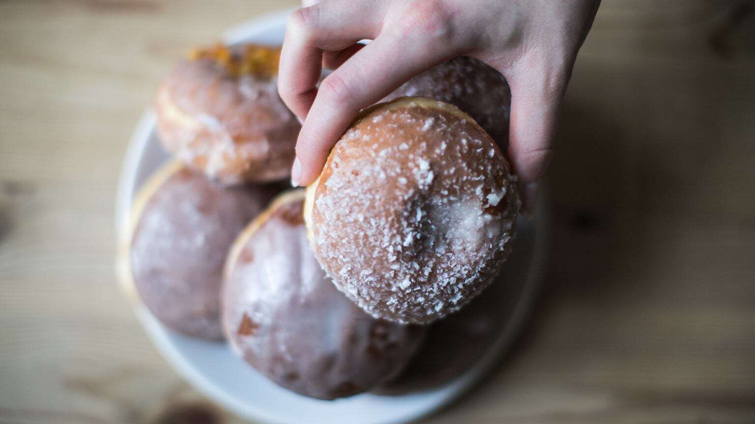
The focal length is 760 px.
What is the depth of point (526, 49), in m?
0.30
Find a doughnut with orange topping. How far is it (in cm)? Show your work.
Location: (229, 114)
Opposite edges: (182, 61), (281, 179)
Span in pixels = sqrt((281 - 182)^2 + (179 - 61)^2) = 154 px
Real span ≈ 7.6 cm
Distance from the camera = focal length * real span / span in pixels = 760 * 7.6 / 154 = 37.5 cm
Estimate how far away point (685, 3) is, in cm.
47.0
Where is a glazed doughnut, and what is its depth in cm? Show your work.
Location: (411, 210)
Opposite edges: (391, 319), (434, 99)
Span in pixels = sqrt((434 - 391)^2 + (319 - 99)^2) = 224 px
Real span ≈ 8.5 cm
Distance from the camera = focal length * real span / span in pixels = 760 * 8.5 / 224 = 28.8 cm
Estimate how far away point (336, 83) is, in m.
0.28
